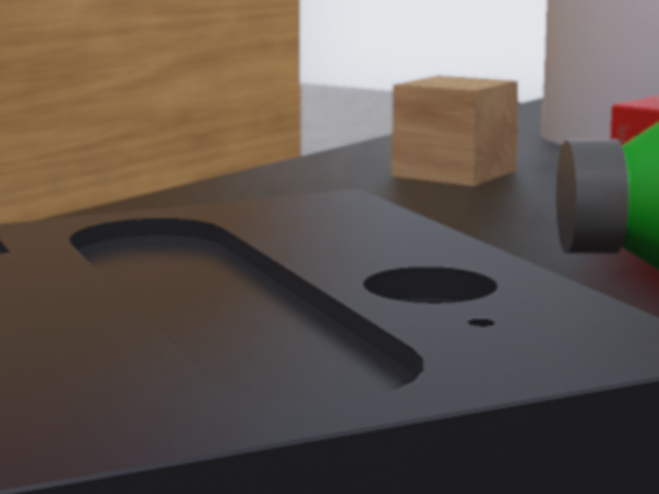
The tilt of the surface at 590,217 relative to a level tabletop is 82°.
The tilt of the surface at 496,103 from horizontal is 90°.
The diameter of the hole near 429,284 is 3 centimetres.
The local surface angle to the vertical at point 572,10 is 0°.
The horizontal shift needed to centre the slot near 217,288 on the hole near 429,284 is 4 centimetres.
